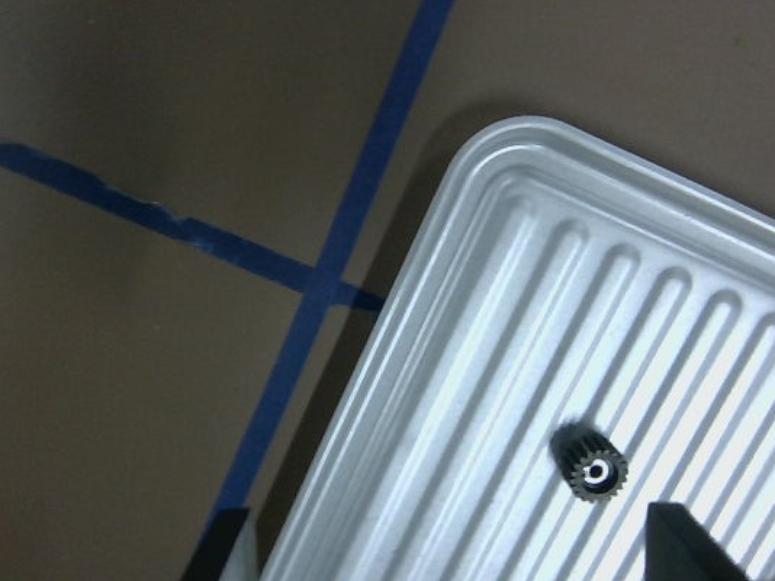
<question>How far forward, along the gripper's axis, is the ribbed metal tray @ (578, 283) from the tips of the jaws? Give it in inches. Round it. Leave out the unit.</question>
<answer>3</answer>
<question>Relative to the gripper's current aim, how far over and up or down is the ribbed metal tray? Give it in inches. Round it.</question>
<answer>right 2, up 2</answer>
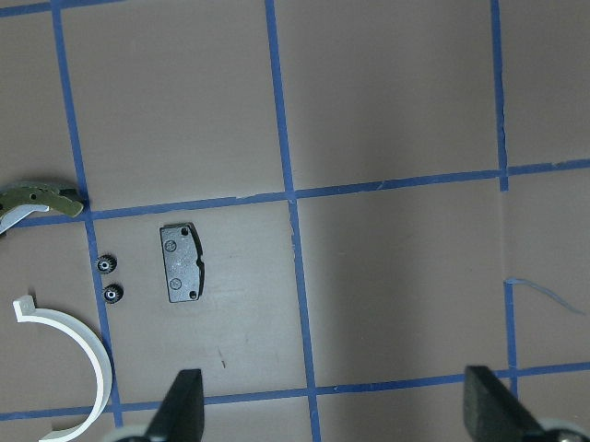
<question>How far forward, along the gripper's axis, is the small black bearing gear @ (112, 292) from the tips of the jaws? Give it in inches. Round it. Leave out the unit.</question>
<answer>13</answer>
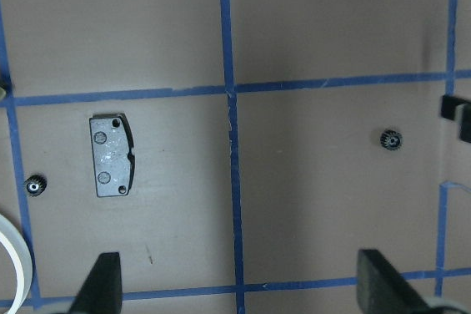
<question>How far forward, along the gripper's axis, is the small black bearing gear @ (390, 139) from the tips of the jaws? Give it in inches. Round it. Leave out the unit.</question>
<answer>11</answer>
